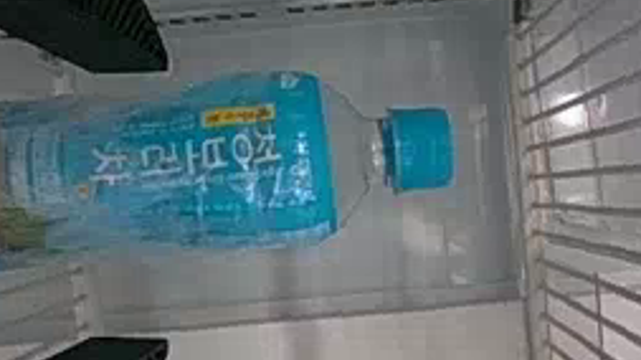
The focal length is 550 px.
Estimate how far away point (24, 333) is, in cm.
29.4
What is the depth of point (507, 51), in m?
0.343
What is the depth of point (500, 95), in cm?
35.0
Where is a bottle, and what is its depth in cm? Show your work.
Pixel: (239, 163)
Endpoints: (169, 98), (182, 244)
Apparent size = √((182 − 169)² + (244 − 98)²) = 147 px
Physical size ≈ 5.0 cm
Distance from the camera = focal length × physical size ÷ apparent size = 550 × 5.0 ÷ 147 = 18.7 cm
